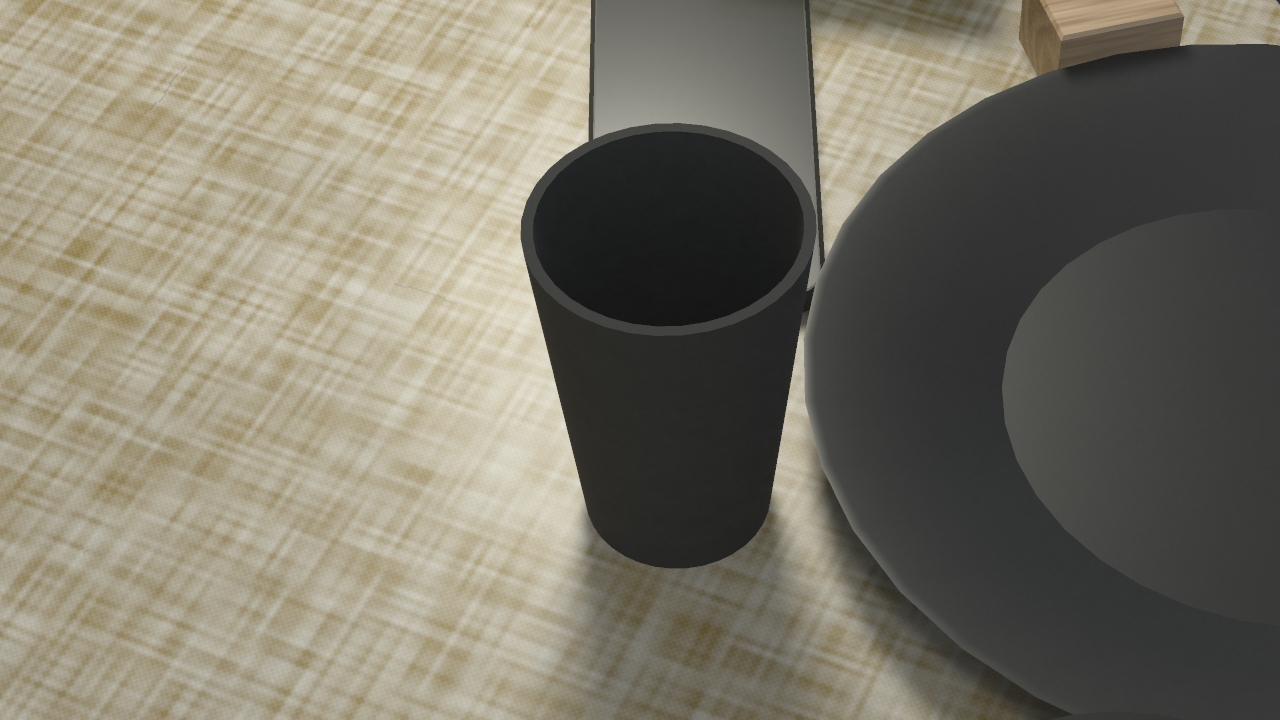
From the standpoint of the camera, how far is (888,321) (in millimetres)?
750

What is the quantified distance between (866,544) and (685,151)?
0.112 meters

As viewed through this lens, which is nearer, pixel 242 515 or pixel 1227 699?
pixel 1227 699

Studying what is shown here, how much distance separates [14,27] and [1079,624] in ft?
1.323

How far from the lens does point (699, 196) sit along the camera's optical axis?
2.249 ft

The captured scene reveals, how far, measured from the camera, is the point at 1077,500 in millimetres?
718

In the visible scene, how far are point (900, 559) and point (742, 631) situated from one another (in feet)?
0.150

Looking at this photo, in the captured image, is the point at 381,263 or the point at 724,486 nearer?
the point at 724,486

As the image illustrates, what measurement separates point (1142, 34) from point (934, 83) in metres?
0.066

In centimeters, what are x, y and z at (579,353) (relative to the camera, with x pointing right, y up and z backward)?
(-1.5, 0.2, -64.7)

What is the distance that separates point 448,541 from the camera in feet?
2.367

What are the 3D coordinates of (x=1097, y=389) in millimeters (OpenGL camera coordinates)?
(127, -8, -744)

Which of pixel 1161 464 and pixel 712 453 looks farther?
pixel 1161 464

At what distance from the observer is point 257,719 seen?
686 millimetres

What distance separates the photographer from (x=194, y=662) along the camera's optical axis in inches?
27.48

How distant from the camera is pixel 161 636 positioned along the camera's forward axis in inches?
27.71

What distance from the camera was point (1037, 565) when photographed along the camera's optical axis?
27.48 inches
